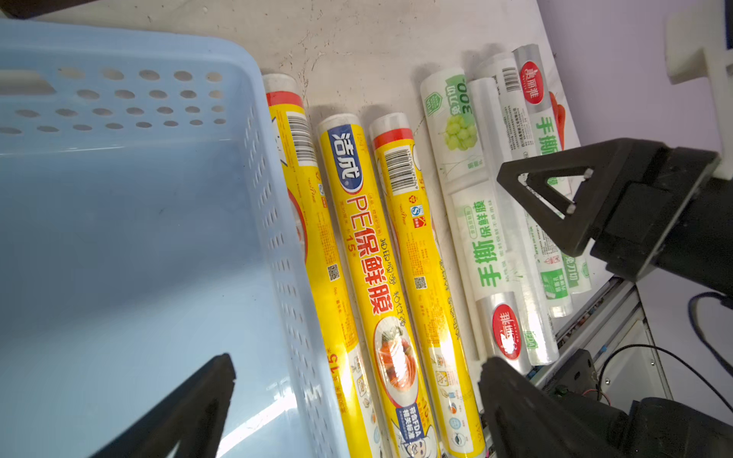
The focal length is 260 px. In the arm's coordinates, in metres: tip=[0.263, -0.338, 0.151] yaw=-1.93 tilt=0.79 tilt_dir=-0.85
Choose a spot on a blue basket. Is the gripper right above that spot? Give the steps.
Blue basket: at (154, 269)
Spot straight below the gripper: (320, 341)
Error right in the image ≈ -0.097 m
Error up in the image ≈ 0.038 m
Image right, in the arm's axes = (cos(yaw), sin(yaw)) = (cos(-1.93), sin(-1.93)) = (-0.352, -0.936)
Image up, in the arm's axes = (-sin(yaw), cos(yaw)) = (0.936, -0.352)
Move = error right * image right + error up * image up = -0.097 * (-0.352, -0.936) + 0.038 * (0.936, -0.352) = (0.070, 0.077) m
Target = tip + move = (0.263, -0.338) + (0.070, 0.077) = (0.333, -0.261) m
Distance to move = sqrt(0.070^2 + 0.077^2) = 0.104 m
Lined up (within 0.02 m)? 0.104 >= 0.02, so no
